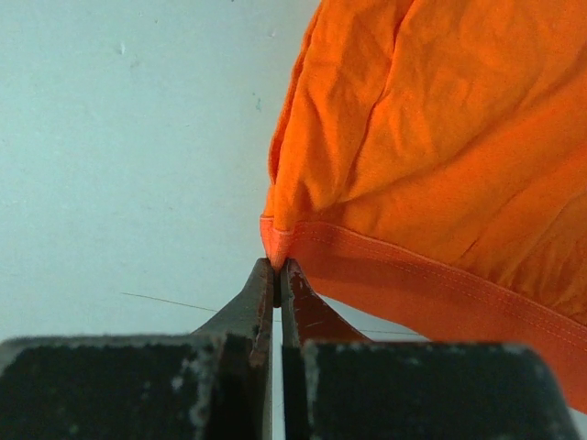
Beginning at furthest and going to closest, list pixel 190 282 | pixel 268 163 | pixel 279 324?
pixel 190 282, pixel 268 163, pixel 279 324

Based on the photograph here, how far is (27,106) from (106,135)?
0.104 feet

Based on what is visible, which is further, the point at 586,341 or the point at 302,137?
the point at 586,341

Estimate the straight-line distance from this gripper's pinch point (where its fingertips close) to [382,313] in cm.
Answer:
4.6

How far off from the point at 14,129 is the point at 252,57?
0.098 meters

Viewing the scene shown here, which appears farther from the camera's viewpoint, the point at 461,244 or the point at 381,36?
the point at 461,244

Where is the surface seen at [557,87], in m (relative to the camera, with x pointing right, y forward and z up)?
(0.082, 0.124, 0.041)

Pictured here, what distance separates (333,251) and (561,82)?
0.090 m

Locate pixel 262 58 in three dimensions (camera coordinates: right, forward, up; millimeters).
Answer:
(-11, 137, 56)

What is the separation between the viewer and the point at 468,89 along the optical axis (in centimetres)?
12.4

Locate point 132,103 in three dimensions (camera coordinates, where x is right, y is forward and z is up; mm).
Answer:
(-60, 143, 43)

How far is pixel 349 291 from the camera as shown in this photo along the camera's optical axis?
0.154 metres

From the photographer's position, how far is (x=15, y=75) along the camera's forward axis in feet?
0.467

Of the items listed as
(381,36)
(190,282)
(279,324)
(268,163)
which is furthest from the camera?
(190,282)

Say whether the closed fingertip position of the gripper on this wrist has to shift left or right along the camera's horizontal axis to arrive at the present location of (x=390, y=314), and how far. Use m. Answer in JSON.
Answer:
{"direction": "right", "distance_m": 0.044}

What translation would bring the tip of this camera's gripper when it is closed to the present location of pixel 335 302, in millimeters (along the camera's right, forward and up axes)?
(22, 11, -15)

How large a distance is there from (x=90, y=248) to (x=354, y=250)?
0.109 m

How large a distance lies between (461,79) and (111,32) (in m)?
0.119

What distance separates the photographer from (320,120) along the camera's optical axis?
0.124 meters

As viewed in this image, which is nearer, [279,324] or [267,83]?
[279,324]

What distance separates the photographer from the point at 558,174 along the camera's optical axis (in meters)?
0.133

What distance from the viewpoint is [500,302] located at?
0.149m

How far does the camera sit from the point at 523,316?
15.1 centimetres

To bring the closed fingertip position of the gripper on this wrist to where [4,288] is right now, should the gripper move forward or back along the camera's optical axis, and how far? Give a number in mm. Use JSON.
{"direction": "forward", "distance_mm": 22}

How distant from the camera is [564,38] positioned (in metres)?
0.120

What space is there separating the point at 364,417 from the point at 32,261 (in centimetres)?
18.0

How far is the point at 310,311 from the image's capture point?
0.304ft
